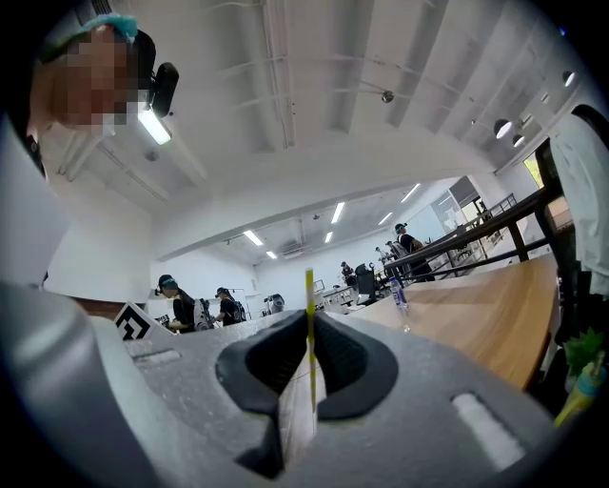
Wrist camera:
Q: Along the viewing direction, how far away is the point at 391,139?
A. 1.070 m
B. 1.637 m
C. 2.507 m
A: C. 2.507 m
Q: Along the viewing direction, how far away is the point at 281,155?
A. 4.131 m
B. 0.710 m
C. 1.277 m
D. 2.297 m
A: D. 2.297 m
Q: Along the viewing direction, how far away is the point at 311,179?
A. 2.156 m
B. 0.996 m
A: A. 2.156 m
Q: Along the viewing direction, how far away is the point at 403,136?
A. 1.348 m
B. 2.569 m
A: B. 2.569 m
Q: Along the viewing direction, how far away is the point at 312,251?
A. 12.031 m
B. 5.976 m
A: B. 5.976 m
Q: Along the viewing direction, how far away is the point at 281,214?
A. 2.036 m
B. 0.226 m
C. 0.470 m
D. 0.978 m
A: A. 2.036 m
